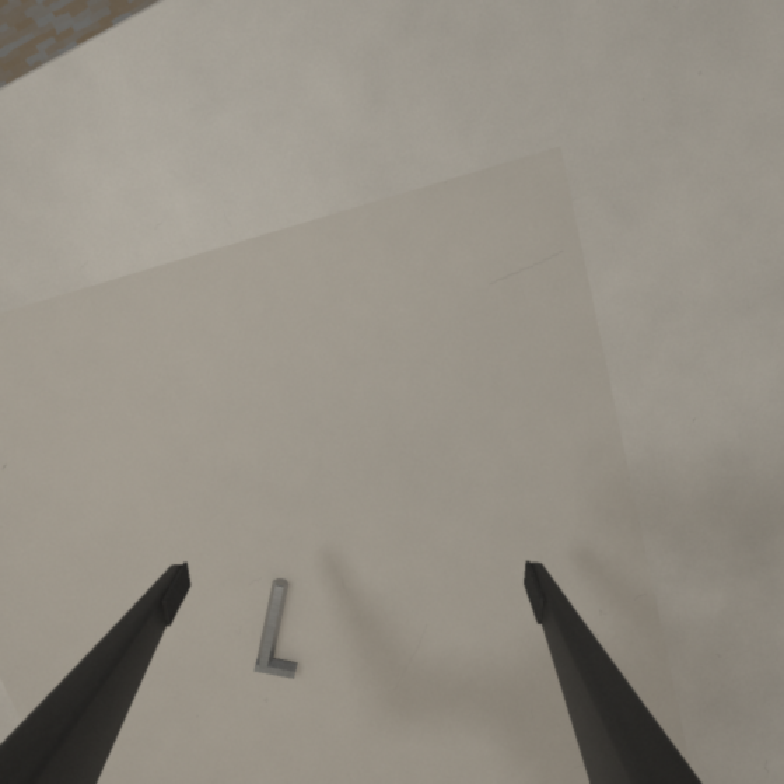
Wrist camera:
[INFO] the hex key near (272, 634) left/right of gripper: left
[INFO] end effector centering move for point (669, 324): 129 mm to the right, 50 mm up
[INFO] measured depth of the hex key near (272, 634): 247 mm
